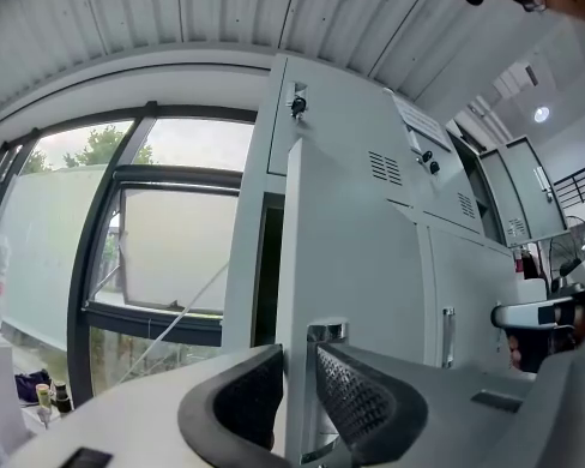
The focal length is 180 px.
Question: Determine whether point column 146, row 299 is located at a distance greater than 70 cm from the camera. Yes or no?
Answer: Yes.

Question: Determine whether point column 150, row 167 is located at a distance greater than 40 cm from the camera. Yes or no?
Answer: Yes.

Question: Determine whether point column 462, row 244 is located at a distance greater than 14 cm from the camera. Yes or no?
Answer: Yes.

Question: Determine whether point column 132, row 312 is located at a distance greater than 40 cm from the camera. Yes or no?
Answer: Yes.

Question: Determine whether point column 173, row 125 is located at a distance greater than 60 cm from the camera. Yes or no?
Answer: Yes.

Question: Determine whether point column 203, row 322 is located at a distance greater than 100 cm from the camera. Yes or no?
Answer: No.

